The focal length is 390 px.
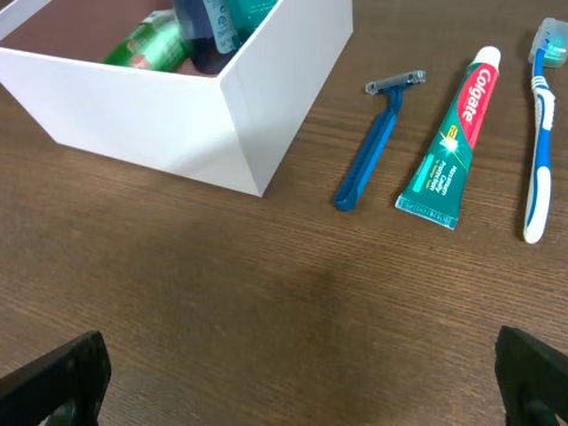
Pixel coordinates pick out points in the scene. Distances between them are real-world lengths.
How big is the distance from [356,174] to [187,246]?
11.8 cm

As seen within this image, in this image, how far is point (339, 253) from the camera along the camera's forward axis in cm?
22.4

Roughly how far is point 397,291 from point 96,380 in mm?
154

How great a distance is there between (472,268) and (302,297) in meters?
0.09

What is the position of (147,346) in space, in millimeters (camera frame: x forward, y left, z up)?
(214, 75, -74)

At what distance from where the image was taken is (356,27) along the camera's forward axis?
0.35 metres

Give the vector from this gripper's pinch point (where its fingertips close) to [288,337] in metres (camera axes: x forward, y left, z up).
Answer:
(0.107, 0.000, -0.031)

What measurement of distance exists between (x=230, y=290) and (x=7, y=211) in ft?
0.65

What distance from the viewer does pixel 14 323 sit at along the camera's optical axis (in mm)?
237

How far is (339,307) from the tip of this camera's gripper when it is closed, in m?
0.12

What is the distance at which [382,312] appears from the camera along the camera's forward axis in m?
0.20

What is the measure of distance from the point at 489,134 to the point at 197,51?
23.9 centimetres

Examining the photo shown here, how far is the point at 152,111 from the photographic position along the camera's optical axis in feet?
0.73

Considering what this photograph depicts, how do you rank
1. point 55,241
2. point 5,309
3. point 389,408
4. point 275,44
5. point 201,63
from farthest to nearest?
point 201,63 > point 55,241 > point 5,309 > point 275,44 > point 389,408

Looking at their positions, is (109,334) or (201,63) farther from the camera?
(201,63)

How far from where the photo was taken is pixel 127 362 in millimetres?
211

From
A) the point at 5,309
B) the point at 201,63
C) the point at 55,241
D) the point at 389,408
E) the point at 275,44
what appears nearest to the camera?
the point at 389,408

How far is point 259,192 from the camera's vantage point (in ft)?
0.83

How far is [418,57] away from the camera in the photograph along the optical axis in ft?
1.01

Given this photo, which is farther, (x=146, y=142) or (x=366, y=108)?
(x=366, y=108)

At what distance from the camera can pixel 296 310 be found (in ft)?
0.69

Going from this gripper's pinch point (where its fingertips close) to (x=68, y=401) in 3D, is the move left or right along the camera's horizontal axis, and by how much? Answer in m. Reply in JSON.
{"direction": "left", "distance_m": 0.048}

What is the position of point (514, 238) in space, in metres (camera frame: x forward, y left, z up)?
(0.209, -0.128, -0.014)

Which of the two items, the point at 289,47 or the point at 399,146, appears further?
the point at 399,146

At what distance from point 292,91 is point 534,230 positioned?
0.544 ft

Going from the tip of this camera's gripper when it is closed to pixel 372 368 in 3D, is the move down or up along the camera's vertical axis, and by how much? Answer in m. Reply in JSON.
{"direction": "down", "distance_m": 0.041}

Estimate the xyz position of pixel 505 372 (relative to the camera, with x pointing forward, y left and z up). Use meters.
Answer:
(0.089, -0.053, -0.038)
